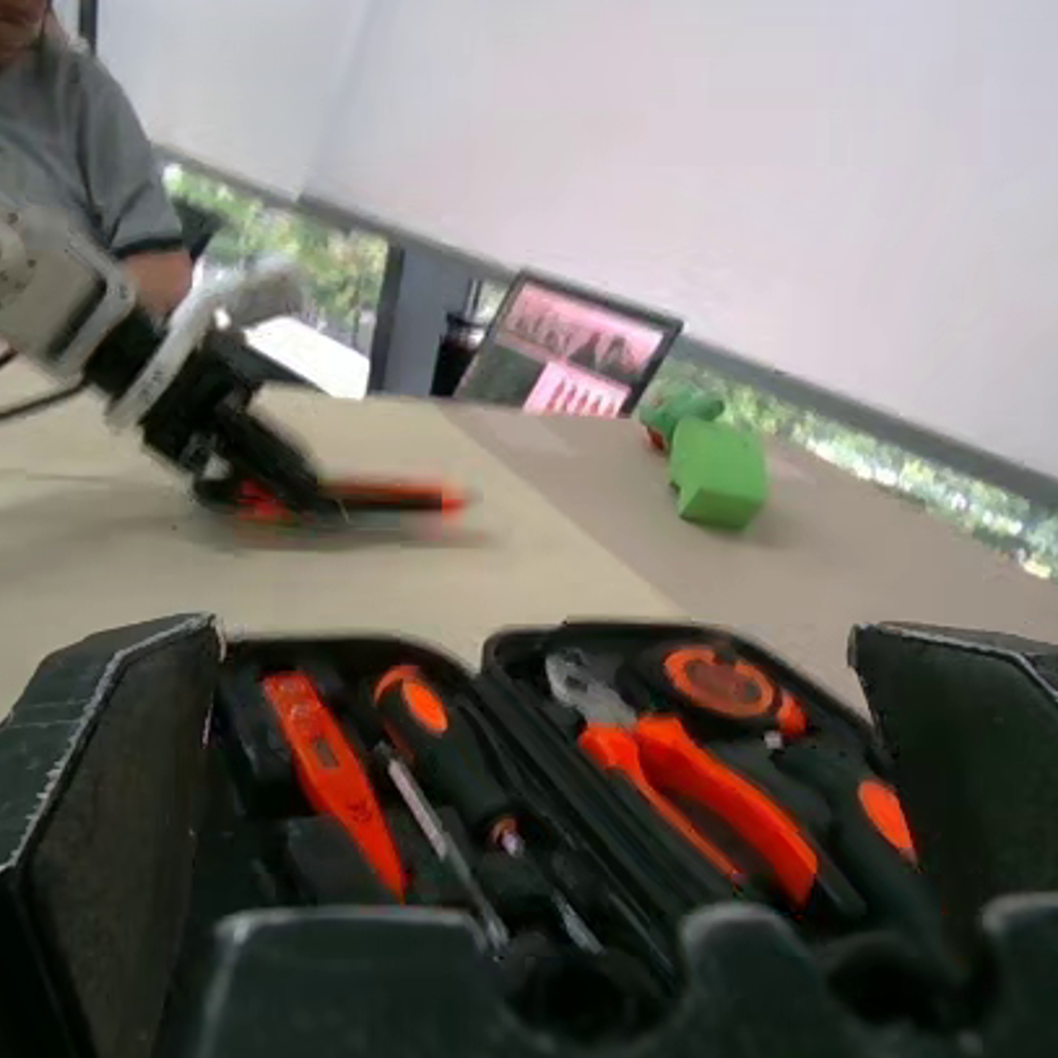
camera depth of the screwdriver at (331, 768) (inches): 12
